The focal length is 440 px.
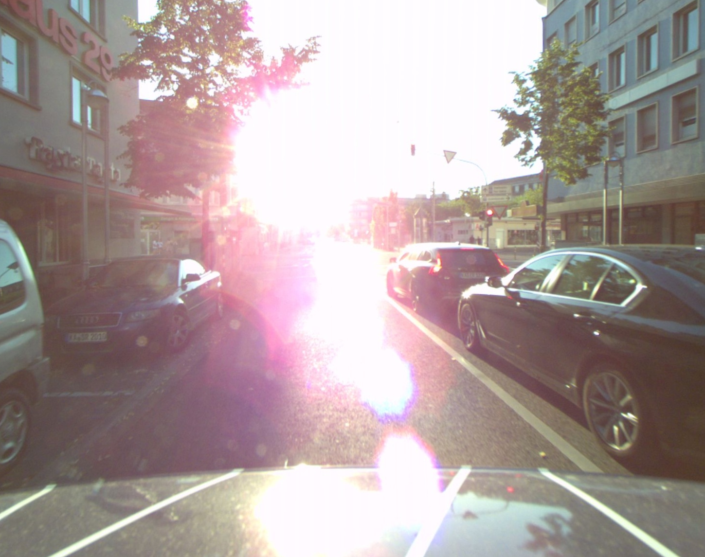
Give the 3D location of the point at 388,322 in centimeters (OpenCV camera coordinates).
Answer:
(64, 85, 911)

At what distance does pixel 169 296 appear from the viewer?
6415mm

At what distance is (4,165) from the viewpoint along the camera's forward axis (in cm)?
856

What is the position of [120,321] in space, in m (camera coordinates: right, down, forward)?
(-2.91, 0.53, 5.32)

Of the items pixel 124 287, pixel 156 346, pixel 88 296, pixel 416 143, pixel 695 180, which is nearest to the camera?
pixel 156 346

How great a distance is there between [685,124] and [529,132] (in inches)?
212

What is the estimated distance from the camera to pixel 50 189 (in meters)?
8.70

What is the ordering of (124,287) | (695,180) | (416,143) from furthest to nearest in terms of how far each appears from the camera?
(416,143) → (695,180) → (124,287)

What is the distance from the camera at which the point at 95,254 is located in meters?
12.4

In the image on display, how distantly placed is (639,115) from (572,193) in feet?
18.0

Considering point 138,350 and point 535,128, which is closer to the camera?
point 138,350

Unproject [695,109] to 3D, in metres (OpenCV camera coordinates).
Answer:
(11.95, -6.05, 16.39)

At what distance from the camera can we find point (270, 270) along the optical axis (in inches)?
906

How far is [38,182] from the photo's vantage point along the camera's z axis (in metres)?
9.18

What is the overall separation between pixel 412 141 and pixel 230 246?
11969mm

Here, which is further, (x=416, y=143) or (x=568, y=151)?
(x=416, y=143)

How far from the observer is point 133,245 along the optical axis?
15.0 m

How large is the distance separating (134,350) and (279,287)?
1048 centimetres

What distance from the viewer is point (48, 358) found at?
4899 mm

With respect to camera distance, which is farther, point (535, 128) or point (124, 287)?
point (535, 128)

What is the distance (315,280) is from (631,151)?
14.3 meters

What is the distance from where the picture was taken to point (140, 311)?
18.5ft

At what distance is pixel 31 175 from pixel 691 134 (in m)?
20.9
